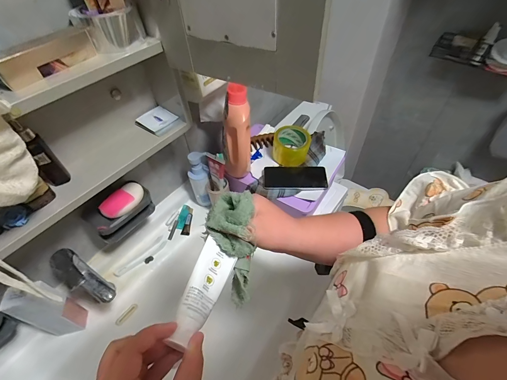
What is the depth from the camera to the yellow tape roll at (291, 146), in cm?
73.2
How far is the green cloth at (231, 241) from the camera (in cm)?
30.9
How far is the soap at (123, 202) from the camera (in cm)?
57.1
